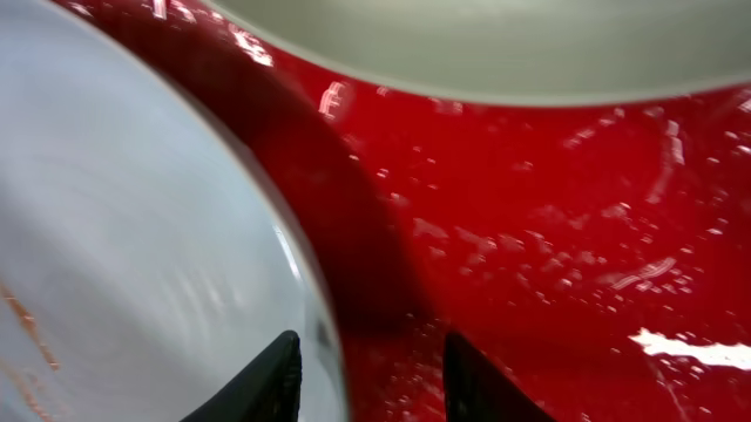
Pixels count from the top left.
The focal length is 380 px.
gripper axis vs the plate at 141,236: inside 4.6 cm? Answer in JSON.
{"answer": false}
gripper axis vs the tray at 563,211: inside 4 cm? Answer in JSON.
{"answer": false}
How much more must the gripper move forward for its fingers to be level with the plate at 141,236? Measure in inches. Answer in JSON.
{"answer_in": 0.9}
